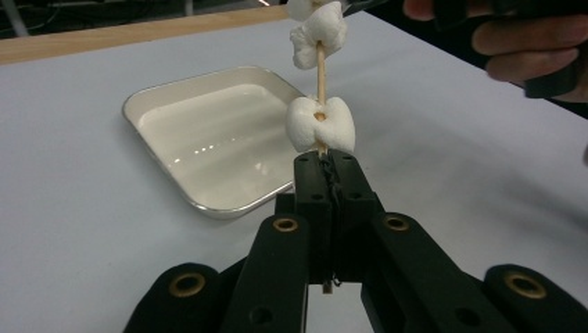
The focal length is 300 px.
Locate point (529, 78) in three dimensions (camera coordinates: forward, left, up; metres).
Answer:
(0.169, -0.134, 0.050)

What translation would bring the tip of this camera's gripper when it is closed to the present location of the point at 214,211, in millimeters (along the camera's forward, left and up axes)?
(73, 59, -21)

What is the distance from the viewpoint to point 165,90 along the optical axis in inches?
10.39

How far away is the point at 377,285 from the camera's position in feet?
0.23

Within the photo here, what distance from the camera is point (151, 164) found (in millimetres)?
223

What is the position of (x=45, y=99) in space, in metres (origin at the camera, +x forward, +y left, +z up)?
(0.251, 0.208, 0.056)

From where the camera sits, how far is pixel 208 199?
0.680ft

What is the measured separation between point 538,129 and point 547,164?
7.4cm

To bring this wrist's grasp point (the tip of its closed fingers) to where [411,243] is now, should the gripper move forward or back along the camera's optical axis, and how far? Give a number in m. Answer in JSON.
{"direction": "back", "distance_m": 0.048}

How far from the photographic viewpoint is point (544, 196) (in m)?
0.28

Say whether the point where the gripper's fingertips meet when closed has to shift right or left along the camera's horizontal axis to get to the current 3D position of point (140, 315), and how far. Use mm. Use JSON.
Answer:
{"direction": "left", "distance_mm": 36}

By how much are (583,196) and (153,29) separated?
537mm

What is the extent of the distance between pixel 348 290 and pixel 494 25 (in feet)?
0.58

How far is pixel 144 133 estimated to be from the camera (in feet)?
0.79

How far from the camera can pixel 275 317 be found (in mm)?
47

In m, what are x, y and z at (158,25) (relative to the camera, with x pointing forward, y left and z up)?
(0.421, 0.189, 0.198)

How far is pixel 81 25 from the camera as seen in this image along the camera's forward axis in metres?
1.48

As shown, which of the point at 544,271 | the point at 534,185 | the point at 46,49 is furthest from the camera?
the point at 46,49

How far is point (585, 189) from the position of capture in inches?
11.88

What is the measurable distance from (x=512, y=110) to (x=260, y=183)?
1.212 feet

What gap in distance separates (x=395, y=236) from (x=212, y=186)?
169 millimetres

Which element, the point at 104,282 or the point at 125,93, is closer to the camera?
the point at 104,282

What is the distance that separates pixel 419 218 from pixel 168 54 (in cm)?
30.7

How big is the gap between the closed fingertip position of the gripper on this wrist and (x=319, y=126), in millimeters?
29

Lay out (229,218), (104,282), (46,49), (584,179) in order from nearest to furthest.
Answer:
(104,282), (229,218), (584,179), (46,49)

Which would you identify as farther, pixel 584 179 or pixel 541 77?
pixel 584 179

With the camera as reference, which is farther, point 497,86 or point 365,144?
point 497,86
